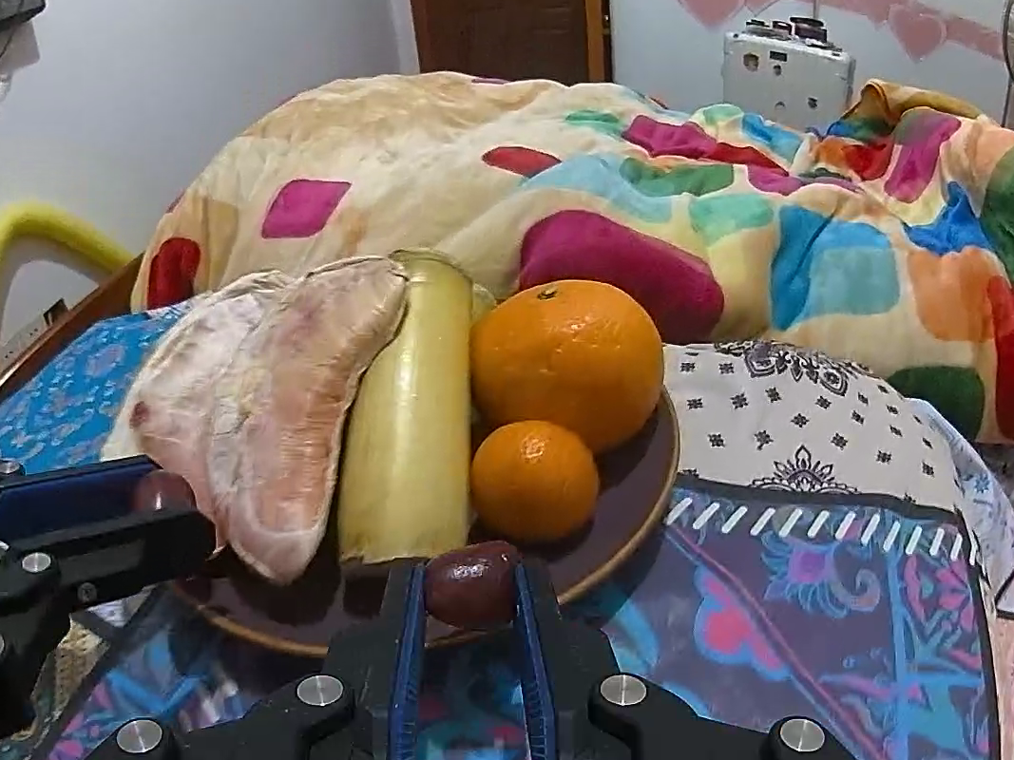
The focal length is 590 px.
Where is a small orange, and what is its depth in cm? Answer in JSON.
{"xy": [537, 478], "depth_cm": 15.7}
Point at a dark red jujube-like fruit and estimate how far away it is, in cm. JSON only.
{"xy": [470, 582], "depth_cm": 11.6}
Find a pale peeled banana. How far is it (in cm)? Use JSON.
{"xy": [413, 416], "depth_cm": 16.1}
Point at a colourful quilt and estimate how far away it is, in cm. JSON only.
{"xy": [765, 217], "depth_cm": 42.0}
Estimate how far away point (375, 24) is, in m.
2.102
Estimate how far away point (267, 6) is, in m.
1.497
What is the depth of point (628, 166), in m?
0.549
